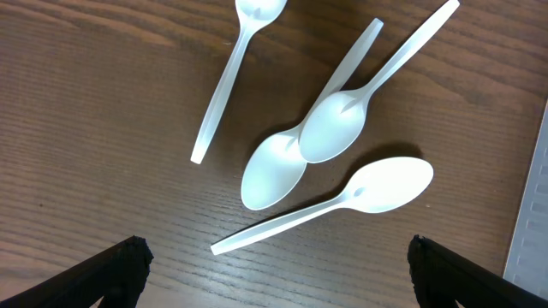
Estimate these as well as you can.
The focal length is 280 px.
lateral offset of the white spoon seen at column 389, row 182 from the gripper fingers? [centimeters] Right 8.0 centimetres.
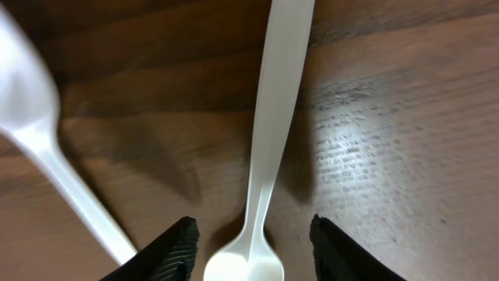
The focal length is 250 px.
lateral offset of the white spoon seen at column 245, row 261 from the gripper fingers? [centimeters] Left 0.2 centimetres.
